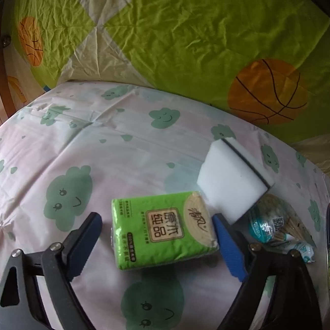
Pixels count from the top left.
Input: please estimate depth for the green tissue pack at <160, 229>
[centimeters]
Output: 8.9 centimeters from the camera.
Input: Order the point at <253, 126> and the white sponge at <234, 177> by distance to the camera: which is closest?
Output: I'd say the white sponge at <234, 177>.
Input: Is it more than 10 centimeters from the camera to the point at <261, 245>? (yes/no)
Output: No.
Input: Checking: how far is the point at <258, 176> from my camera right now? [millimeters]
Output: Approximately 98 millimeters.
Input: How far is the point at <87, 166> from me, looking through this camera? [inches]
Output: Roughly 5.6 inches.
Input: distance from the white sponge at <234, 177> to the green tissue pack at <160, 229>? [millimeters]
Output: I'd say 62 millimeters.
